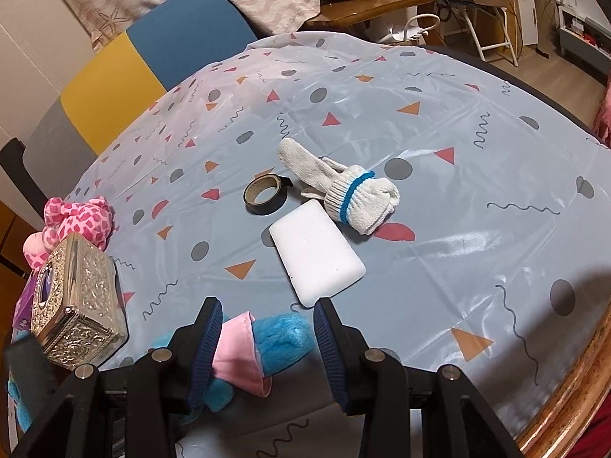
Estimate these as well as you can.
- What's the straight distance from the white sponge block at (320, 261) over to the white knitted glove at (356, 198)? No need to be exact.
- 60 mm
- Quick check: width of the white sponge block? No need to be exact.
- 57 mm
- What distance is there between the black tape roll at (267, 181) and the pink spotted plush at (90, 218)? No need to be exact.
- 322 mm
